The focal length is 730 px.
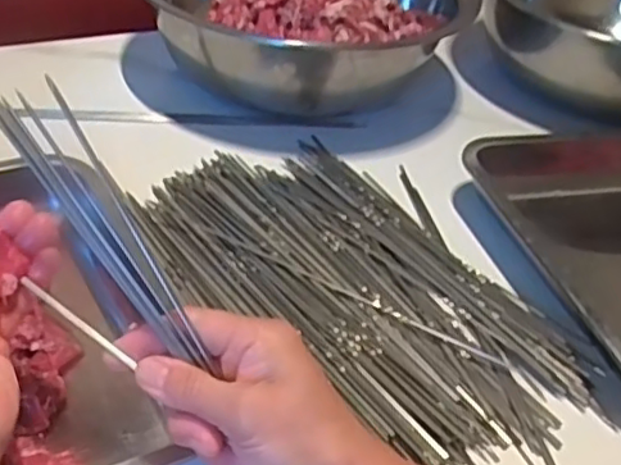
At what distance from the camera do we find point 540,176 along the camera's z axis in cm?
69.4

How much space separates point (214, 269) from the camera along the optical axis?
0.528 meters

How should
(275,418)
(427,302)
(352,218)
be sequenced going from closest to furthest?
1. (275,418)
2. (427,302)
3. (352,218)

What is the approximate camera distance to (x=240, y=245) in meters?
0.548

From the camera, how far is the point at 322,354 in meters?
0.469

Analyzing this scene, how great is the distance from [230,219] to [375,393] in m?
0.196

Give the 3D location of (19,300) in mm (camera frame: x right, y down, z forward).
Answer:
(-144, 33, 350)

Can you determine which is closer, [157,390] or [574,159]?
[157,390]

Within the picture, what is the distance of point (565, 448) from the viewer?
17.83 inches

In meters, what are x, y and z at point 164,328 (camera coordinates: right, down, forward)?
(-0.067, 0.044, 0.331)

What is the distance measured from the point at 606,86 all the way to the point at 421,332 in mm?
420

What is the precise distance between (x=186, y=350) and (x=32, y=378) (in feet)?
0.465

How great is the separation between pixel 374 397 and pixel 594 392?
0.513ft

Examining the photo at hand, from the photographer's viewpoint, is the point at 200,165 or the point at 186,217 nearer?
the point at 186,217

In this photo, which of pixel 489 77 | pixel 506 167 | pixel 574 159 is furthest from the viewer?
pixel 489 77

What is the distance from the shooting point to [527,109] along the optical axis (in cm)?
87.3

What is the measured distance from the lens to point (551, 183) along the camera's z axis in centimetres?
69.2

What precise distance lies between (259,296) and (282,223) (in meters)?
0.089

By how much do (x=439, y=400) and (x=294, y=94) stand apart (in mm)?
347

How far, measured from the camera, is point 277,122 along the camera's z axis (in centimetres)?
71.3

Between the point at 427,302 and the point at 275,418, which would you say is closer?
the point at 275,418

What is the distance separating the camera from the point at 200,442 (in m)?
0.316

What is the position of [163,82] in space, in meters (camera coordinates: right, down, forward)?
(-0.149, -0.151, 0.742)
